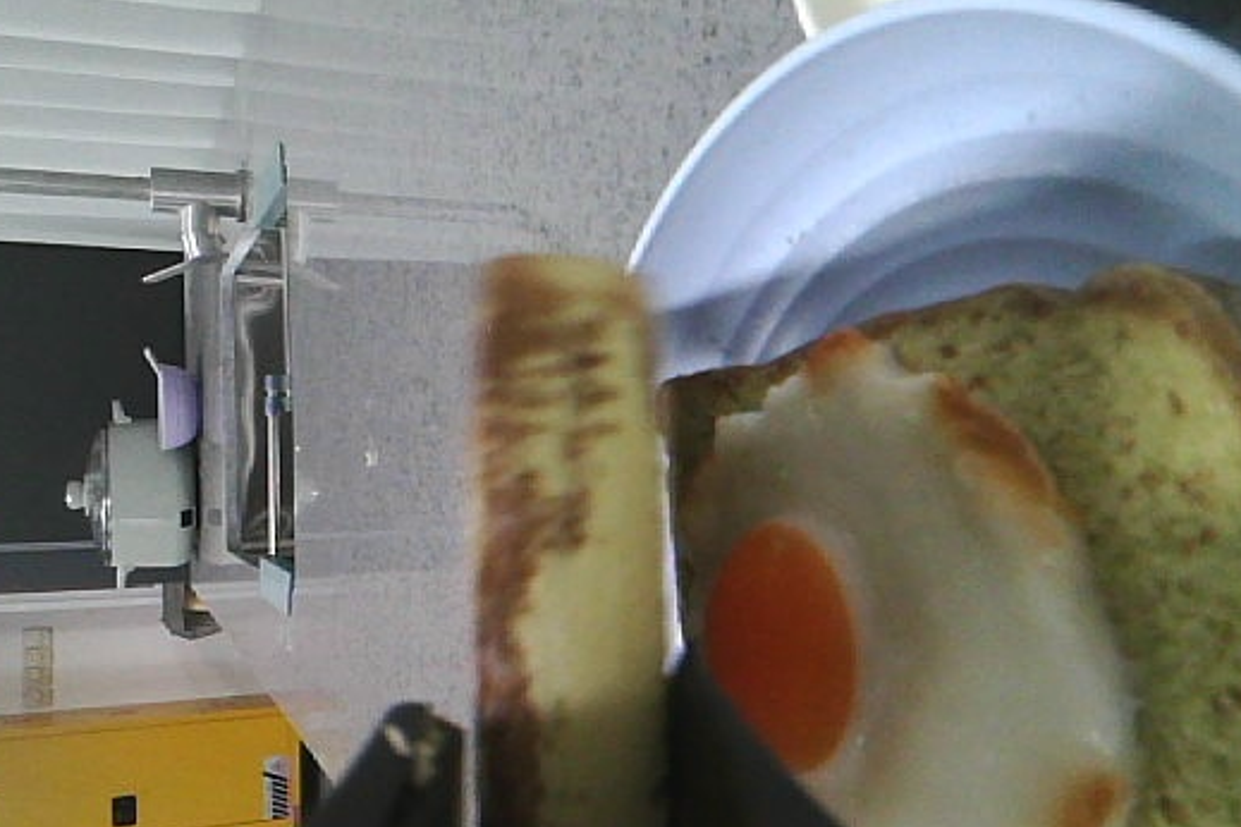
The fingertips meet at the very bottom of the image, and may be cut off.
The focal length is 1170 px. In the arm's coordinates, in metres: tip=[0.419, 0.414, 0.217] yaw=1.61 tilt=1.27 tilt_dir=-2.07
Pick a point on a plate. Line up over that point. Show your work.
Plate: at (957, 144)
Going straight down, the gripper lands at: (1050, 759)
Error right in the picture ≈ -0.029 m
Error up in the picture ≈ 0.088 m
Picture right, in the arm's axes = (cos(yaw), sin(yaw)) = (cos(1.61), sin(1.61)) = (-0.039, 0.999)
Picture up, in the arm's axes = (-sin(yaw), cos(yaw)) = (-0.999, -0.039)
Move = error right * picture right + error up * picture up = -0.029 * (-0.039, 0.999) + 0.088 * (-0.999, -0.039) = (-0.087, -0.032) m
Goal = tip + move = (0.419, 0.414) + (-0.087, -0.032) = (0.332, 0.382) m
Length of the move = sqrt((-0.087)^2 + (-0.032)^2) = 0.093 m
Already lined up (within 0.02 m)? 0.093 >= 0.02, so no
